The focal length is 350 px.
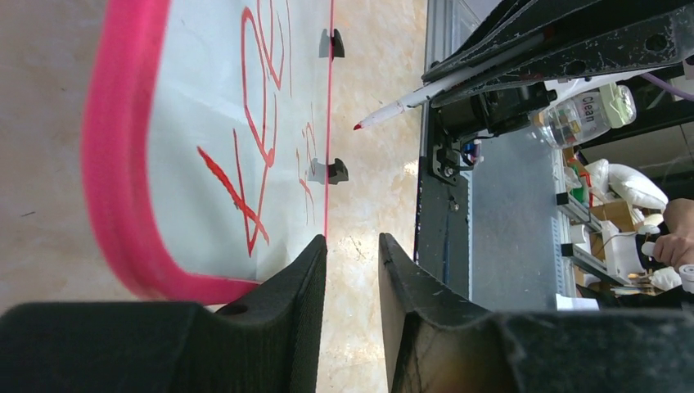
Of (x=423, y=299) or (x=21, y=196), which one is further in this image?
(x=21, y=196)

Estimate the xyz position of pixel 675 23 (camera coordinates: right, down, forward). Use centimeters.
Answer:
(13.5, -7.3, 14.7)

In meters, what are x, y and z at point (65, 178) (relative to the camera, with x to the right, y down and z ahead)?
(-0.183, -0.011, 0.222)

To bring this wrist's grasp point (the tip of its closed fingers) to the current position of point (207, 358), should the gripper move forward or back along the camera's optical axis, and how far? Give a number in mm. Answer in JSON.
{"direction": "back", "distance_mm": 113}

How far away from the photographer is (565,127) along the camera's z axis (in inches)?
32.84

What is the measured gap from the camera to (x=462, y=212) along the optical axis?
0.54 meters

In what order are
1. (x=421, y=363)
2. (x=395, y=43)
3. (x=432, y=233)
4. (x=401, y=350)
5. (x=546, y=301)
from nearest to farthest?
(x=421, y=363) → (x=401, y=350) → (x=432, y=233) → (x=395, y=43) → (x=546, y=301)

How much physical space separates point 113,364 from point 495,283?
609 mm

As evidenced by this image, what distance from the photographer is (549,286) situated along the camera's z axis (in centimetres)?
72.3

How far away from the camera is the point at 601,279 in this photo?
972 mm

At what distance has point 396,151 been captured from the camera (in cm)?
46.3

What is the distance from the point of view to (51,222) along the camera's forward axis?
0.701 feet

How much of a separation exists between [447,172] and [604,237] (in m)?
0.76

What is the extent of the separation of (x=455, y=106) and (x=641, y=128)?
4568 mm

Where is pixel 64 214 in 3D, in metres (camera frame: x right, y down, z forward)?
(-0.180, 0.012, 0.218)

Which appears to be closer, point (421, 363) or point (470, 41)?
point (421, 363)

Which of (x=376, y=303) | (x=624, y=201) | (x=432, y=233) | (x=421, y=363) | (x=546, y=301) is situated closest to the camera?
(x=421, y=363)

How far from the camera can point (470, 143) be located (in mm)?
597

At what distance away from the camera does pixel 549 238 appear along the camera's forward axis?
77.4 cm

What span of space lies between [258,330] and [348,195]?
0.35m

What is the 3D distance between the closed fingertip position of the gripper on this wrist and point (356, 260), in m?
0.23

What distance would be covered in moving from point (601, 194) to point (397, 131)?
284.3 cm

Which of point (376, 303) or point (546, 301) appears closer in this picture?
point (376, 303)

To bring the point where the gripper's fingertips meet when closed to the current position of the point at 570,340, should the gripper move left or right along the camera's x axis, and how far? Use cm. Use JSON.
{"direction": "right", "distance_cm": 1.9}

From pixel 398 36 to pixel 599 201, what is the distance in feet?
9.21

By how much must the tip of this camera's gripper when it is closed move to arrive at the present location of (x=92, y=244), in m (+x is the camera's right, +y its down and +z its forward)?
(-0.168, 0.012, 0.076)

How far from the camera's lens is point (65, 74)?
232 millimetres
